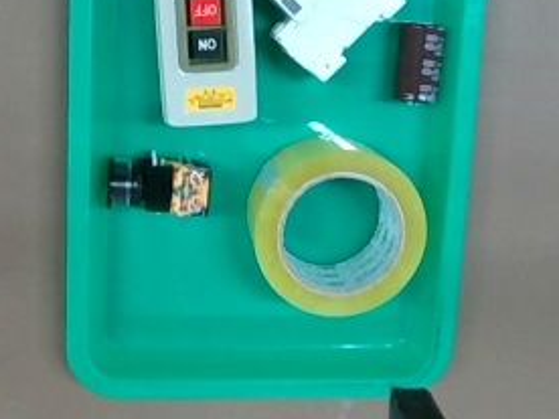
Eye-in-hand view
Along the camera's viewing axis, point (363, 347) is 58.5 cm out.
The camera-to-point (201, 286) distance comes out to 55.6 cm.
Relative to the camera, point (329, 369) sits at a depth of 57.2 cm.
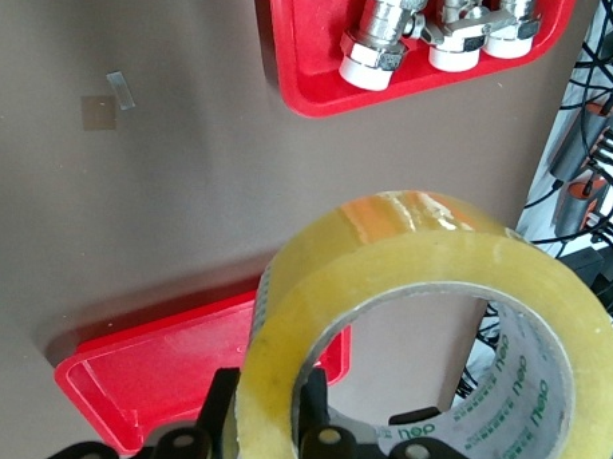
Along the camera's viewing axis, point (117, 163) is 42.1 cm out.
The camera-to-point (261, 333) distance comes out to 14.0 cm.
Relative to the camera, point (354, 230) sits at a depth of 15.0 cm.
